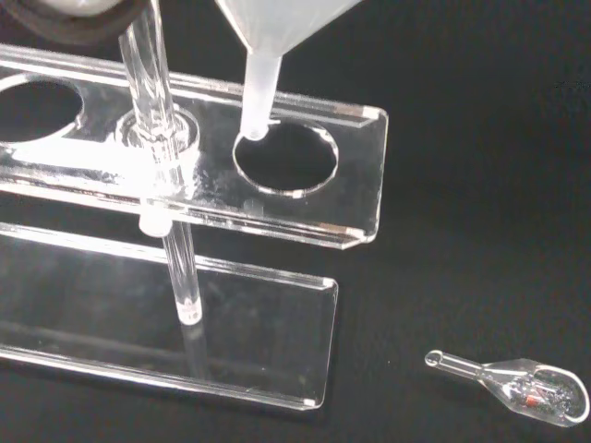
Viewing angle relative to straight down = 36°
